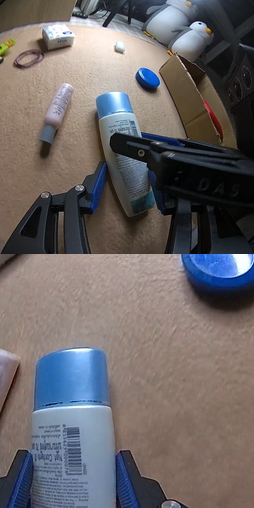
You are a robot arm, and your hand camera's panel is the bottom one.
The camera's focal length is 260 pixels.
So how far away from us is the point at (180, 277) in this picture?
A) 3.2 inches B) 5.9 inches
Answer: B
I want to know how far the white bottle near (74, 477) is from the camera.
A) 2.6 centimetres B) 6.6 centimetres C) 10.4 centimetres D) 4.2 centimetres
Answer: C
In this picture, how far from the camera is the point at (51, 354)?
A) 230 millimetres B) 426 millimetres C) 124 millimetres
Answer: C
